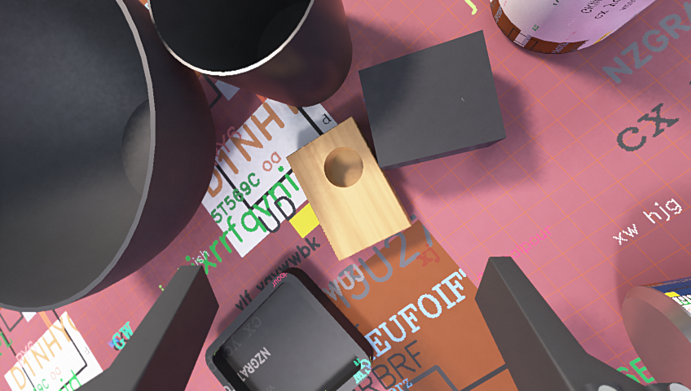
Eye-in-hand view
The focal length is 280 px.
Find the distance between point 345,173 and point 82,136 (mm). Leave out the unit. 190
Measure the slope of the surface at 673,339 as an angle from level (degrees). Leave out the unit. 90
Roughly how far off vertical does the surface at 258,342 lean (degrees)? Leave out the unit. 90
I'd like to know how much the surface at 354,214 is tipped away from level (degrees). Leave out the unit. 0
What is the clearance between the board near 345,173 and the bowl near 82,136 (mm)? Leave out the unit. 39
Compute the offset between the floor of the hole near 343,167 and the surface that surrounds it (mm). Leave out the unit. 14
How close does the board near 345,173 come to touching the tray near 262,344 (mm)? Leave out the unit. 28
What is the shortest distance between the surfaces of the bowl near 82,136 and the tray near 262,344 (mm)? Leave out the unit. 59
